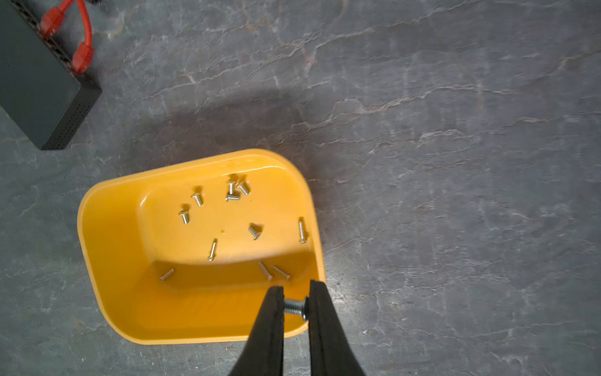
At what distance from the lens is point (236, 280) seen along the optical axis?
27.4 cm

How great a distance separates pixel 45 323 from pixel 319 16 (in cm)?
57.1

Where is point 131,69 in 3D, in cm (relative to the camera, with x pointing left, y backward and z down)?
(20.5, -25.1, -13.3)

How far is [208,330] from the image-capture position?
22.7 centimetres

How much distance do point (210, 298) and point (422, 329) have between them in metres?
0.254

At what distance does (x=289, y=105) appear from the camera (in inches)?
9.20

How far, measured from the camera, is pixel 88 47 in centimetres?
23.7

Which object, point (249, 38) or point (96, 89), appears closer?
point (249, 38)

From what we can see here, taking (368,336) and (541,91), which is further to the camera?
(368,336)

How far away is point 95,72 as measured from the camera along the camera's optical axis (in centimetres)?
25.8

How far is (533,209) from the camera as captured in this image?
0.220m

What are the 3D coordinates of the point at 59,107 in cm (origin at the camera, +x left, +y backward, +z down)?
(28.5, -24.5, -8.8)

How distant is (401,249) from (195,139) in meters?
0.265

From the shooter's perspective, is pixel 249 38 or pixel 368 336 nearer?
pixel 249 38

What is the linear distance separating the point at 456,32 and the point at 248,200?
10.39 inches

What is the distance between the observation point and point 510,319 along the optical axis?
0.240 meters

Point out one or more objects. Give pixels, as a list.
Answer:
- red cable (83, 58)

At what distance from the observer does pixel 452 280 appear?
241 mm
